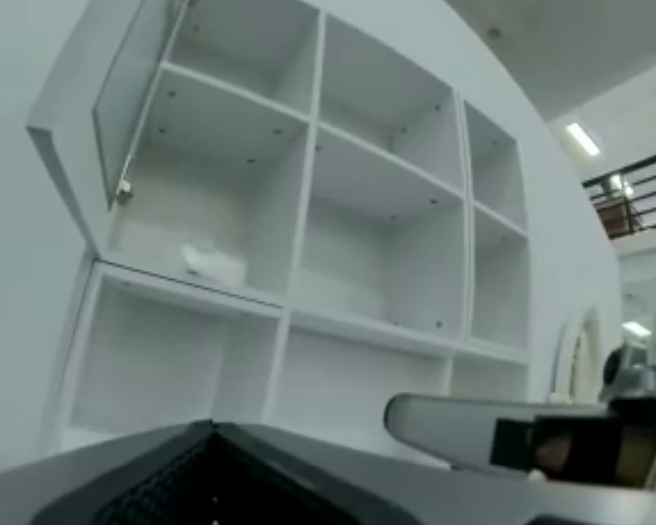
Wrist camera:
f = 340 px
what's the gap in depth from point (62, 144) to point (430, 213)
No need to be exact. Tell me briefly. 699 millimeters more distance.
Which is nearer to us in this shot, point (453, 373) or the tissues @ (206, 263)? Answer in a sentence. That's the tissues @ (206, 263).
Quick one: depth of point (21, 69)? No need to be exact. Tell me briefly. 483 millimeters.
